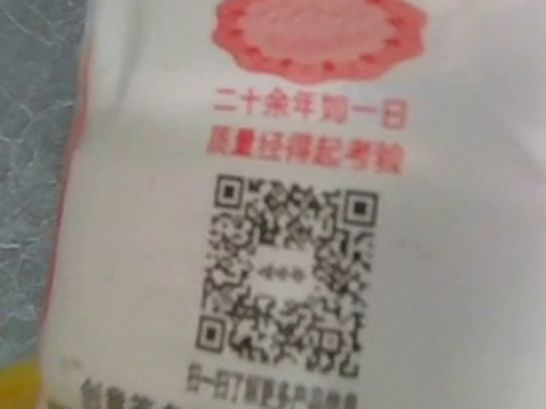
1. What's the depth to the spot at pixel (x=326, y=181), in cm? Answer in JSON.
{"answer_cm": 5.3}
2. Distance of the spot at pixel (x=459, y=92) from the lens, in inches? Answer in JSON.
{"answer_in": 2.0}
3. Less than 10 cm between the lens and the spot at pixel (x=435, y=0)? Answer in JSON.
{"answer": true}
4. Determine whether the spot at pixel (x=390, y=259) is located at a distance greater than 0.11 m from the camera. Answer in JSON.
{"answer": false}
